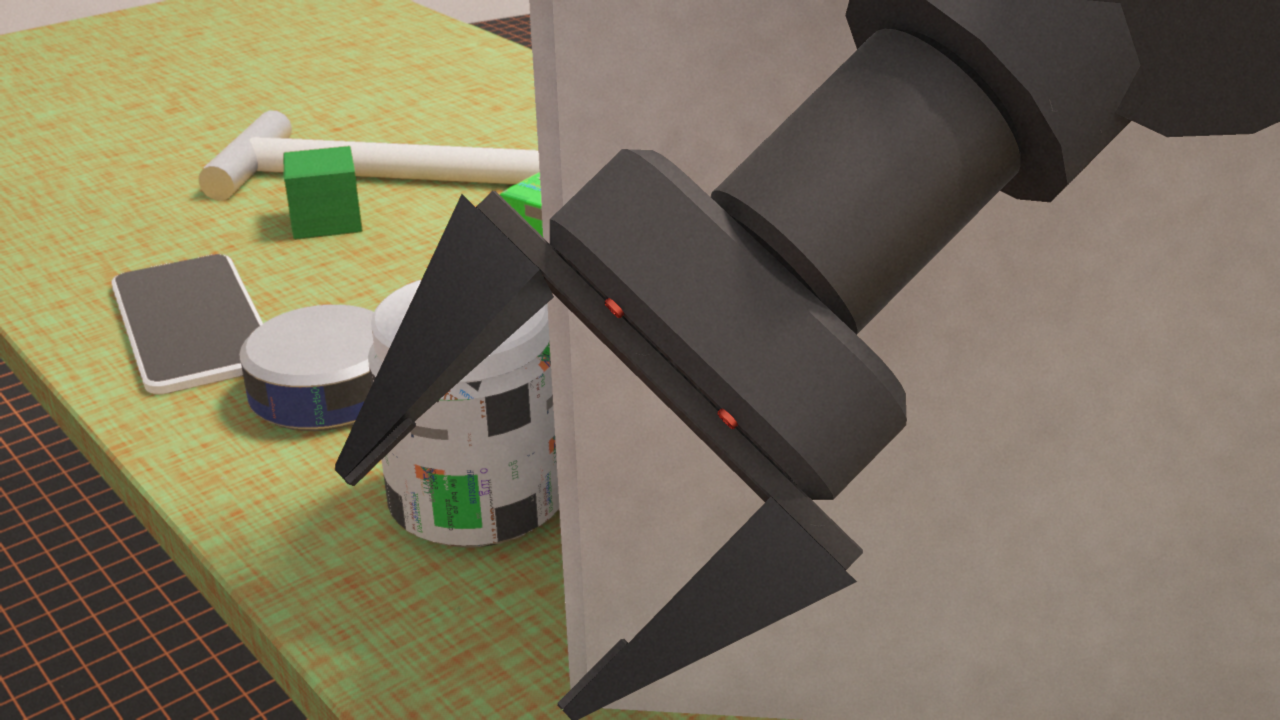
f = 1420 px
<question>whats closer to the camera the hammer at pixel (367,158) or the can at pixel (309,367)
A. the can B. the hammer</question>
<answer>A</answer>
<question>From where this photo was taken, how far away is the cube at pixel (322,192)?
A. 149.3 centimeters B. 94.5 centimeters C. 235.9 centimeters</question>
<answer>B</answer>
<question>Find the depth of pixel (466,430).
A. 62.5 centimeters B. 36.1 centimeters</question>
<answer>A</answer>
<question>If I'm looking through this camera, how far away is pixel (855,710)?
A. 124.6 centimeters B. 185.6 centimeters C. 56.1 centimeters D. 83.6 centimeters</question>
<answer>C</answer>
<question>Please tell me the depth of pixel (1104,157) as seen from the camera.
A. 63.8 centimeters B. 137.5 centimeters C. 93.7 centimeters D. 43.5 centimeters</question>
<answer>D</answer>
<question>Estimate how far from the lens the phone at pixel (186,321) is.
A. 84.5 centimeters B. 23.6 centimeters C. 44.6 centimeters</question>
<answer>A</answer>
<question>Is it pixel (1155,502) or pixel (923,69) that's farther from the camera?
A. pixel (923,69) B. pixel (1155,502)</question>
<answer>B</answer>
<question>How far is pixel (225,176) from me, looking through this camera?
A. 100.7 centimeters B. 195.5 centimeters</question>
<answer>A</answer>
